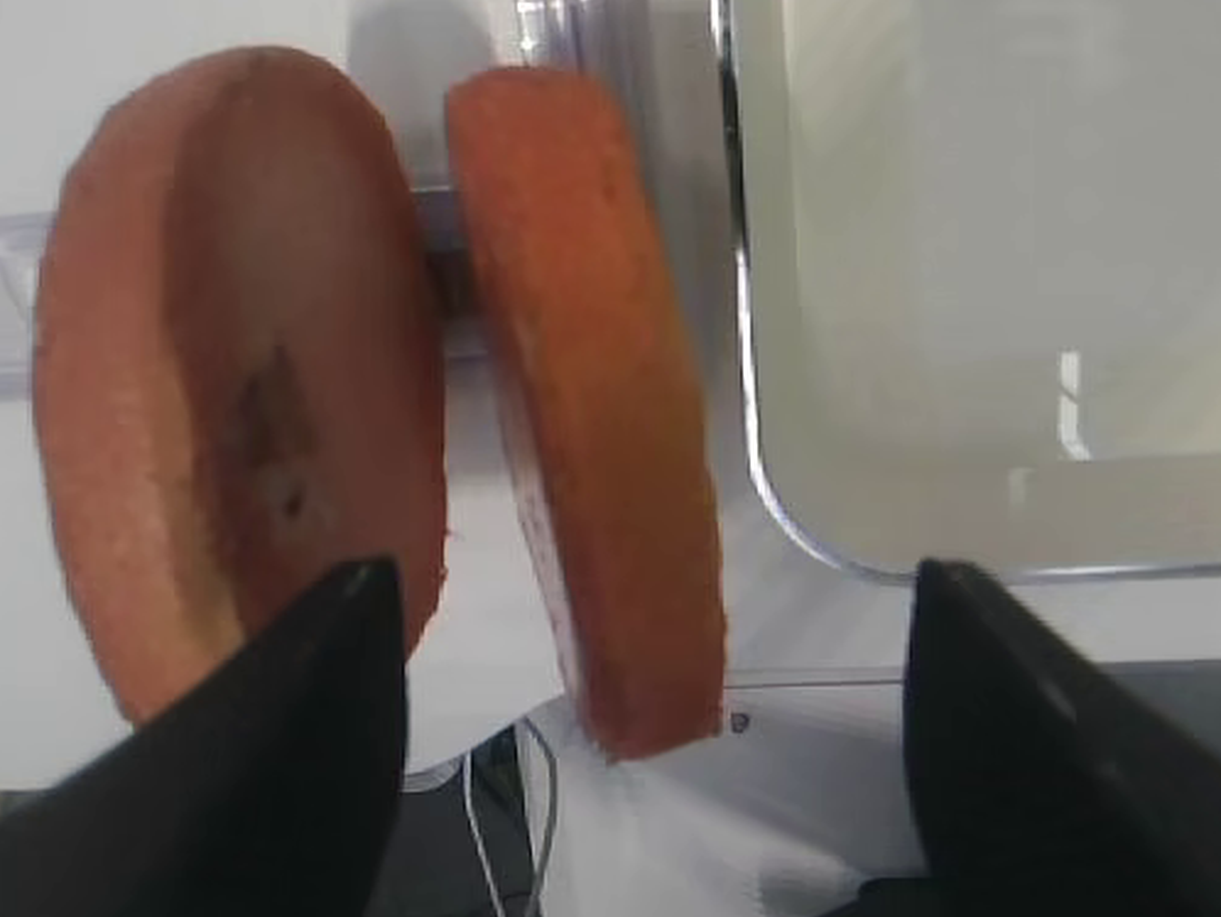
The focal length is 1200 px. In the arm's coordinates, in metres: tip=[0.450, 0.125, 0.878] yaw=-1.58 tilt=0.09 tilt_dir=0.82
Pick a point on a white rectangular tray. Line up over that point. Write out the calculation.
White rectangular tray: pixel (773, 410)
Spot straight below the gripper: (660, 571)
Offset right in the image ≈ 0.016 m
Offset up in the image ≈ -0.019 m, after correcting for the viewing angle (in raw pixels, the point is above the landing spot)
Image right, in the arm's axes = (cos(yaw), sin(yaw)) = (cos(-1.58), sin(-1.58)) = (-0.009, -1.000)
Image up, in the arm's axes = (-sin(yaw), cos(yaw)) = (1.000, -0.009)
Move = offset right × image right + offset up × image up = 0.016 × (-0.009, -1.000) + (-0.019) × (1.000, -0.009) = (-0.019, -0.016) m
Goal = tip + move = (0.450, 0.125) + (-0.019, -0.016) = (0.431, 0.109) m
Length of the move = √((-0.019)² + (-0.016)²) = 0.025 m
Already lined up (within 0.02 m)? 0.025 ≥ 0.02, so no
